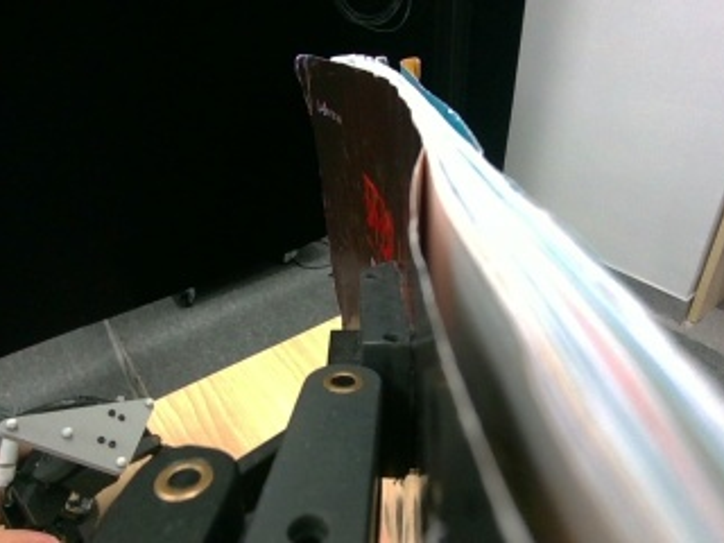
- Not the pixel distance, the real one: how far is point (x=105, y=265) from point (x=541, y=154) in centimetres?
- 140 cm
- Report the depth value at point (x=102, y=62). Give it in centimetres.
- 111 cm
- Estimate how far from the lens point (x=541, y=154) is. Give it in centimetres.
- 164 cm
